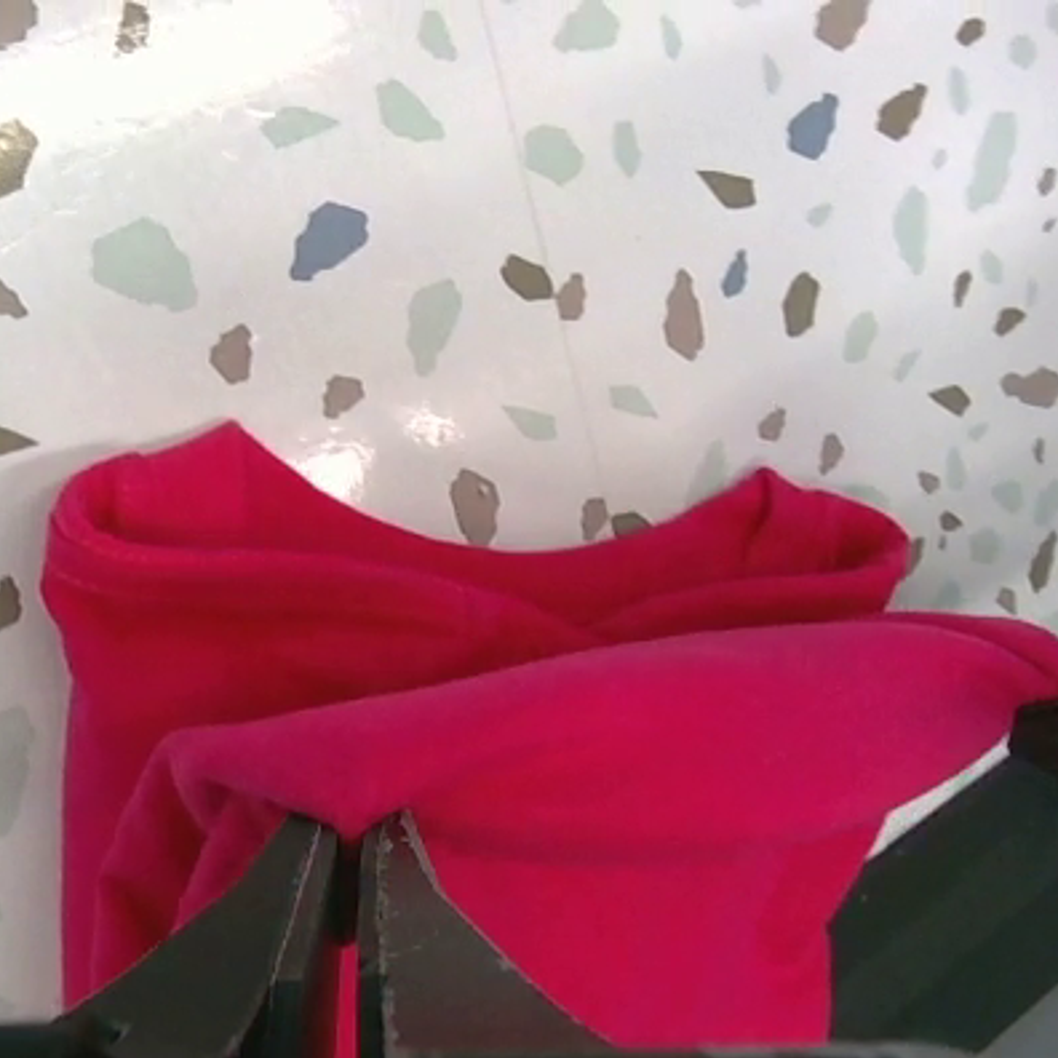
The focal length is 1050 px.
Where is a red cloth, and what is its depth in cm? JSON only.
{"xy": [650, 741], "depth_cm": 18.1}
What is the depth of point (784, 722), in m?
0.202
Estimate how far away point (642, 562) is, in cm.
25.6
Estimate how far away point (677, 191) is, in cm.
24.2
